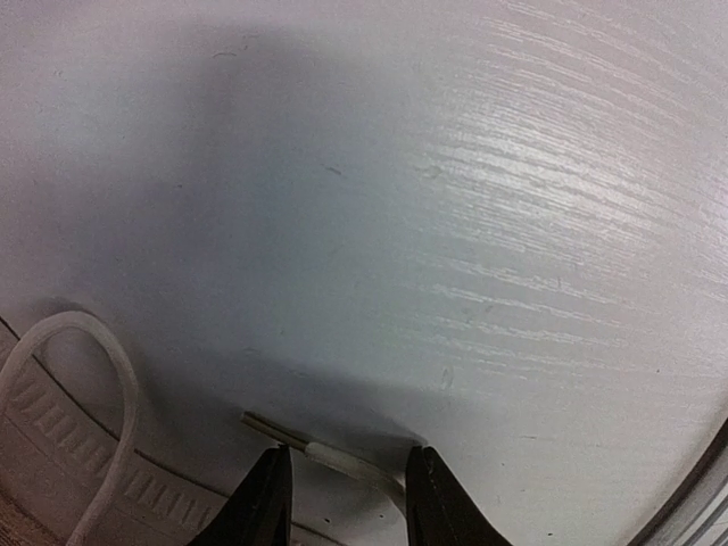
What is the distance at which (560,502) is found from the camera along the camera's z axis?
3.79 inches

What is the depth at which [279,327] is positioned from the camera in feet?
0.28

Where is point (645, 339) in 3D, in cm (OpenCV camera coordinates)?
(7.4, 1.9, 7.8)

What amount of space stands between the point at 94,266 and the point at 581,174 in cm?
11.7

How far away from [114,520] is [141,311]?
6.9 centimetres

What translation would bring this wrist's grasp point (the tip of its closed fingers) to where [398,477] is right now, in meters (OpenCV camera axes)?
(0.012, 0.007, 0.002)

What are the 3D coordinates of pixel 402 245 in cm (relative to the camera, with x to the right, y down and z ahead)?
(0.9, -0.4, 7.7)

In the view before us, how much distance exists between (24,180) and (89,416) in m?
0.08

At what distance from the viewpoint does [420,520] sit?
7.7 centimetres

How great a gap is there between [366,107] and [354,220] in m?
0.02

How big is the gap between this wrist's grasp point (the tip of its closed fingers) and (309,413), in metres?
0.02

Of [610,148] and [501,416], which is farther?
[501,416]

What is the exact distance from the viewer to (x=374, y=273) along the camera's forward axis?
7.9 centimetres

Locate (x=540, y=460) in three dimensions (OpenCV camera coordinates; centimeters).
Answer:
(5.2, 5.4, 9.1)

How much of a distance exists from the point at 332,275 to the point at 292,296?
10 mm

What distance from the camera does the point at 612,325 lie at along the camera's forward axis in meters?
0.08

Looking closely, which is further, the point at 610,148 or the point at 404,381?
the point at 404,381

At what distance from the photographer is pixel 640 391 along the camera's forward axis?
8.2cm

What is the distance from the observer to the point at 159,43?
0.222 feet

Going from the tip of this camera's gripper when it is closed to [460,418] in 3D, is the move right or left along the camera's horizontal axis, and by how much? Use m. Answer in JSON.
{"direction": "right", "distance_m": 0.026}

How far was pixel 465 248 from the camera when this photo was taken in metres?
0.08

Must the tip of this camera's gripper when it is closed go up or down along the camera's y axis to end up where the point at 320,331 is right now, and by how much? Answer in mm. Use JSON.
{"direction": "up", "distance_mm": 37}

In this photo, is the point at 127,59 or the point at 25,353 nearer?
the point at 127,59

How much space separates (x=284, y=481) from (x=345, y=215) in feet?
0.22

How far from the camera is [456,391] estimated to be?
86mm
